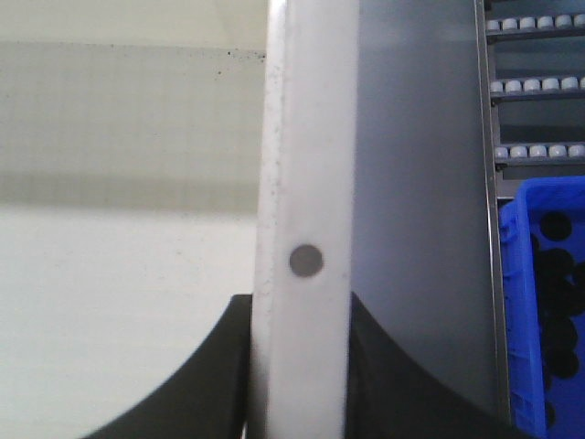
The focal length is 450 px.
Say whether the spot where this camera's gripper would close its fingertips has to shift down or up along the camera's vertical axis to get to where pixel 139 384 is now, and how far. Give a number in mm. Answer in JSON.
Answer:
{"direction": "down", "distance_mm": 85}

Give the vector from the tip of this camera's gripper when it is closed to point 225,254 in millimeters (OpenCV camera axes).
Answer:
(-45, 4, 183)

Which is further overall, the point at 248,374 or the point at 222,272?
the point at 222,272

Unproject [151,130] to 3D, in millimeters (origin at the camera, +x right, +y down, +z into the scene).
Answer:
(-97, -51, 313)

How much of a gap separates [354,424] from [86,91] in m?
0.303

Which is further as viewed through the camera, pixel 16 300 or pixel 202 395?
pixel 16 300

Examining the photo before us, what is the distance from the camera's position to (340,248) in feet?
0.269

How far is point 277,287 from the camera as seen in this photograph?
0.271 ft

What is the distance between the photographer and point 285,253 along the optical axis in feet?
0.268

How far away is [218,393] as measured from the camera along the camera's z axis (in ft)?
0.247

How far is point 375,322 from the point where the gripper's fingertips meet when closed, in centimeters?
2.3

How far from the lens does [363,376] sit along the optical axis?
91 mm

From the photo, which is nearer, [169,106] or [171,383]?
[171,383]

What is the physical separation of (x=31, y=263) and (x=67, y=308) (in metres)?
0.043

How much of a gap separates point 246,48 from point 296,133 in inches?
9.42

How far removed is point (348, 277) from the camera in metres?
0.084

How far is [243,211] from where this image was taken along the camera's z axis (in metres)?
0.312

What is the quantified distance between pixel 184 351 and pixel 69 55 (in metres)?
0.225

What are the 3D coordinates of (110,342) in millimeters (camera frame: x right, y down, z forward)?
(-117, 89, 294)

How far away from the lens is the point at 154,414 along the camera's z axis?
0.068 m

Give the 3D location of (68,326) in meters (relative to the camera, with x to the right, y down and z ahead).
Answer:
(-0.145, 0.080, 0.296)

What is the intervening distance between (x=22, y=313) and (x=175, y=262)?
0.109 meters

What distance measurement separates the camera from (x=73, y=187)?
309mm

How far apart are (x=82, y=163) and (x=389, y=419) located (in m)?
0.292

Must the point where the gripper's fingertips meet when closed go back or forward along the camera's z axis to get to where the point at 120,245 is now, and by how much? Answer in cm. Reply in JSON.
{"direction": "forward", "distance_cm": 17.9}
